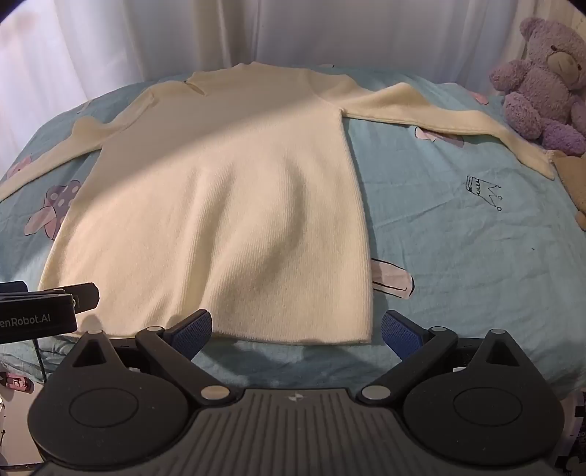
[request] Which one is more in the foreground, point [400, 376] or point [211, 23]?
[reply] point [400, 376]
[request] Who's closer to the camera, point [240, 361] or point [131, 206]?
[reply] point [240, 361]
[request] What's the camera's distance to point [121, 302]?
[reply] approx. 20.5 centimetres
[request] what is distance of point [314, 263] to the camera
[reply] approx. 22.4 centimetres
[request] Please tell me the depth of point [355, 205] as seen from the camera.
[reply] approx. 25.6 centimetres
